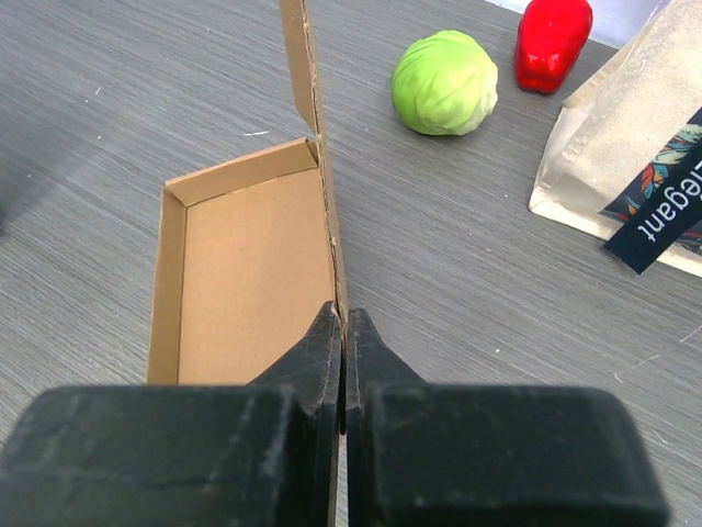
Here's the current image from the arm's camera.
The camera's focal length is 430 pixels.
From where the picture was taken, the spot at pixel 350,343 is about 10.6cm away.
The spot at pixel 93,180 lies at roughly 40.9cm from the camera.
For the spot at pixel 445,122 versus the spot at pixel 484,33, the deeper object is the spot at pixel 484,33.
Measured point to point, the spot at pixel 93,180 and the spot at pixel 557,116 are 47.4cm apart.
The image puts the spot at pixel 557,116 at a depth of 45.2cm.
